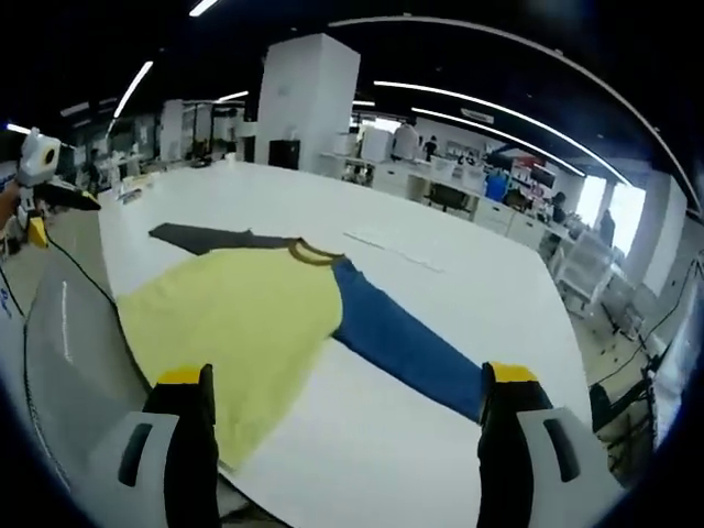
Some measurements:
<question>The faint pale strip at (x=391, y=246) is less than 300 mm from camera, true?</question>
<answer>No.</answer>
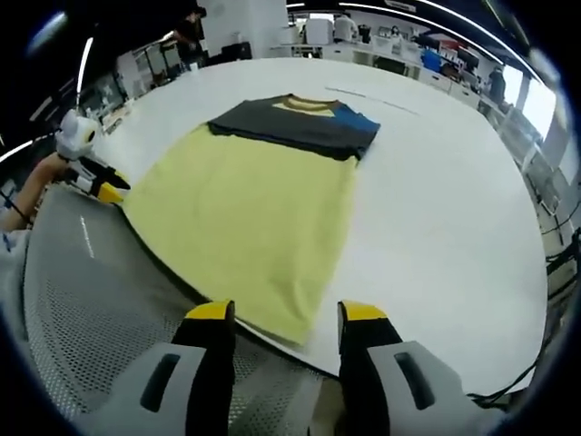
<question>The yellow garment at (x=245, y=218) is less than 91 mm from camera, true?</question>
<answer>No.</answer>
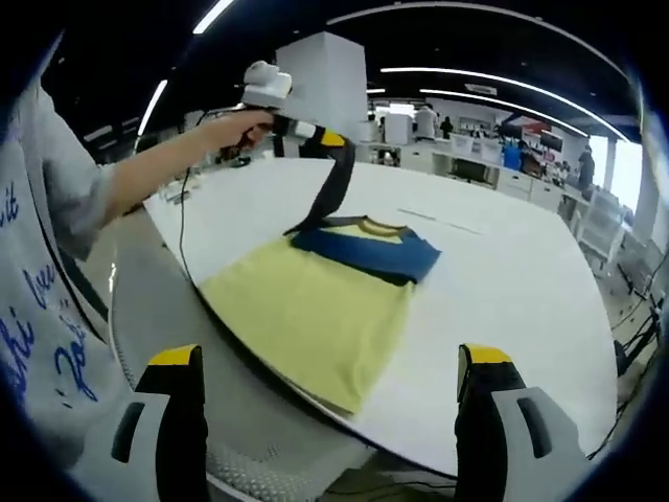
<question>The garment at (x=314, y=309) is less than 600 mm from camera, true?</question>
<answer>Yes.</answer>
